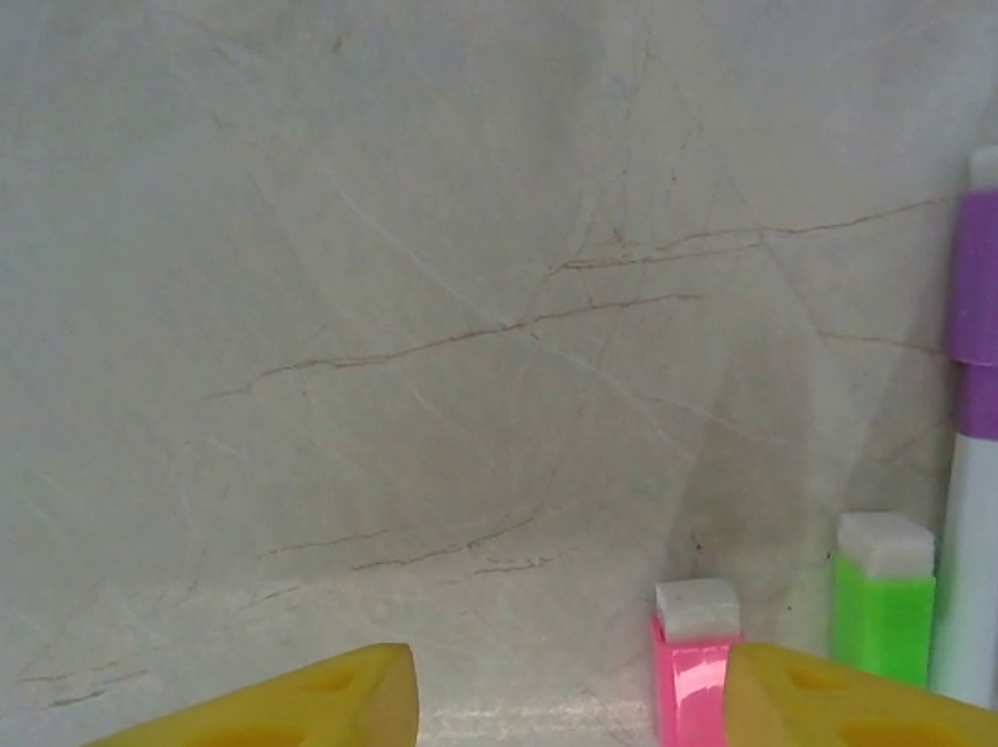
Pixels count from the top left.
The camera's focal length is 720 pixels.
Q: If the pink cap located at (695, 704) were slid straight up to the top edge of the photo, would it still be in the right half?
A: yes
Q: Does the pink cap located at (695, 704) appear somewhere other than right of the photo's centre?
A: no
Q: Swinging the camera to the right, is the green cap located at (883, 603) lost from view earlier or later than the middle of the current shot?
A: later
